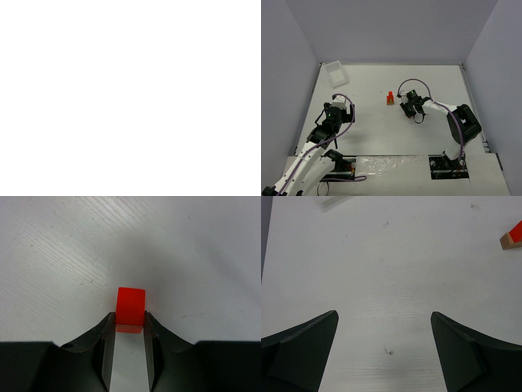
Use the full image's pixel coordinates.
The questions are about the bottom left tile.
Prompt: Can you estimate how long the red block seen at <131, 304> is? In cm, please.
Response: 4.2

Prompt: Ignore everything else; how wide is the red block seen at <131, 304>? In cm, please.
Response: 2.4

